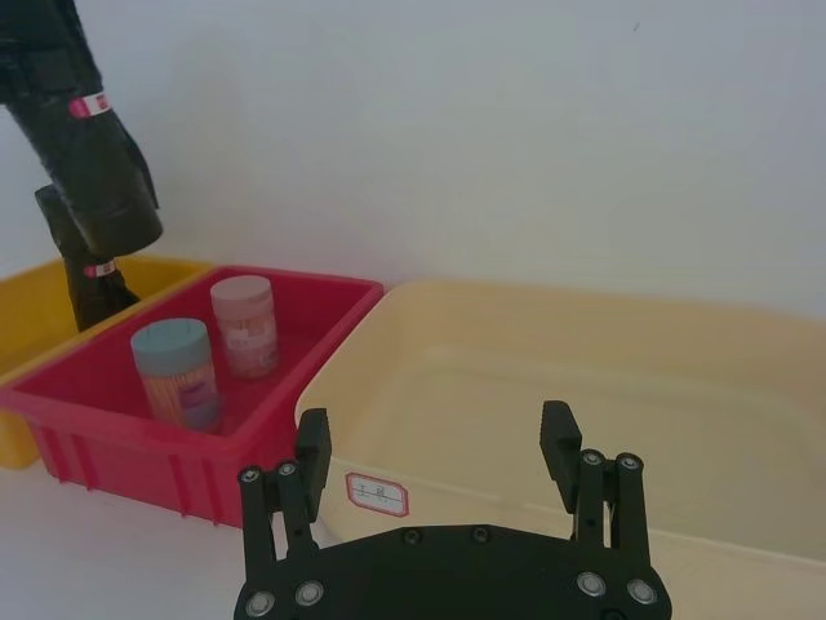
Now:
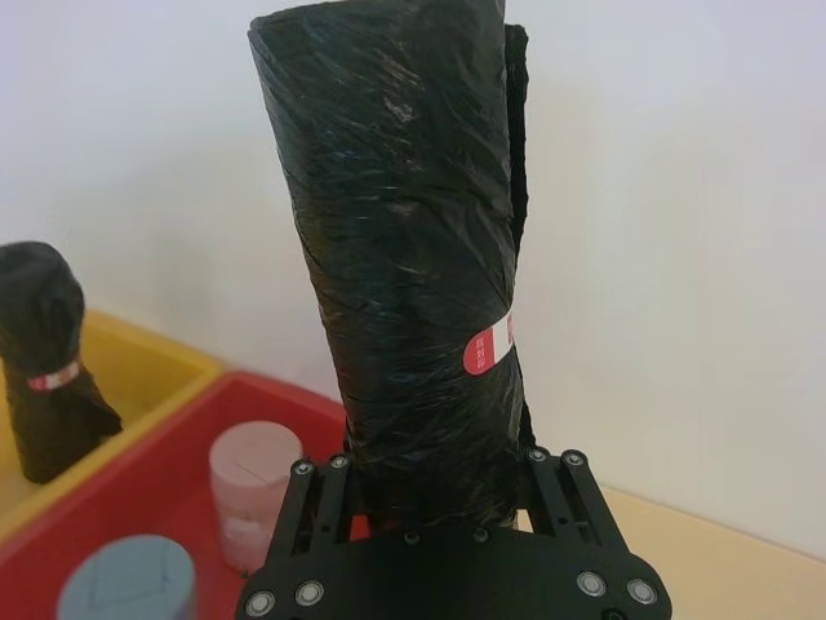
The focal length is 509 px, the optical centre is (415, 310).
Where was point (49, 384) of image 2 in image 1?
[98, 273]
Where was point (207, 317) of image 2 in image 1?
[197, 233]
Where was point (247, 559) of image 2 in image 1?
[244, 365]
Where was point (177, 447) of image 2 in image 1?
[188, 308]
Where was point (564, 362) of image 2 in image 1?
[432, 197]
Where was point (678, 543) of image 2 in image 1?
[530, 306]
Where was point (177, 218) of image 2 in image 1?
[166, 163]
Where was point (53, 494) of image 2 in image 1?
[113, 320]
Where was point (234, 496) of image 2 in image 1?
[228, 310]
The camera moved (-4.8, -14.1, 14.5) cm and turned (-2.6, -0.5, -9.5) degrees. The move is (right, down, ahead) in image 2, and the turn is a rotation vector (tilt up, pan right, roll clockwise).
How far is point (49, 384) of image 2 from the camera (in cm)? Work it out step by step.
Match in image 1: (98, 273)
Lens distortion: small
Corrected for the turn = (98, 273) rotated by (2.6, 0.5, 9.5) degrees = (114, 198)
Parallax in y = 198 - 384 = -186 px
Pixels from centre = 198 - 310 = -112 px
Depth = (focal length * move down - pixels from centre * move ahead) / parallax = (509 * (-14.1) - (-112) * 14.5) / (-186) = (-7176.9 - (-1624)) / (-186) = -5552.9 / (-186) = 29.9 cm
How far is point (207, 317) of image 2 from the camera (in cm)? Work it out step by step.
Match in image 1: (197, 233)
Lens distortion: small
Corrected for the turn = (197, 233) rotated by (2.6, 0.5, 9.5) degrees = (218, 175)
Parallax in y = 175 - 317 = -142 px
Pixels from centre = 175 - 310 = -135 px
Depth = (focal length * move down - pixels from centre * move ahead) / parallax = (509 * (-14.1) - (-135) * 14.5) / (-142) = (-7176.9 - (-1957.5)) / (-142) = -5219.4 / (-142) = 36.8 cm
